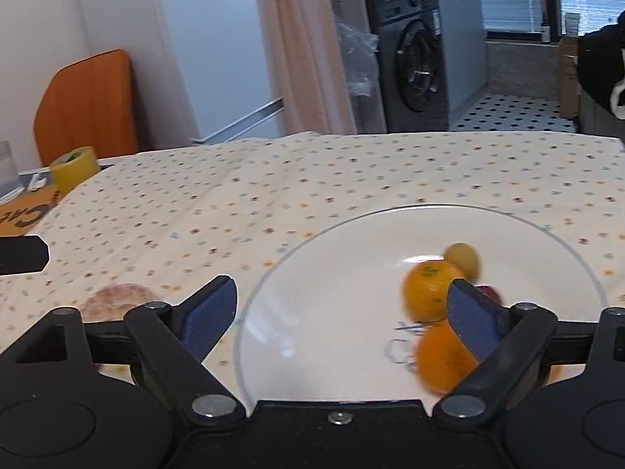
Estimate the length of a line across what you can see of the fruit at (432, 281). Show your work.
Physical span ≈ 4.0 cm
Endpoints: (413, 319), (444, 260)
Span in pixels = √((444 - 413)² + (319 - 260)²) = 67 px
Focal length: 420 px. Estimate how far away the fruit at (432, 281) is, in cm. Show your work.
Depth = focal length · physical span / span in pixels = 420 · 4.0 / 67 = 25.1 cm
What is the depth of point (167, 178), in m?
0.531
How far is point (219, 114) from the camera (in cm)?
112.4
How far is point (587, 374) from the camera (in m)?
0.058
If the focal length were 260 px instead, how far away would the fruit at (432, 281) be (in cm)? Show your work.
Depth = focal length · physical span / span in pixels = 260 · 4.0 / 67 = 15.5 cm
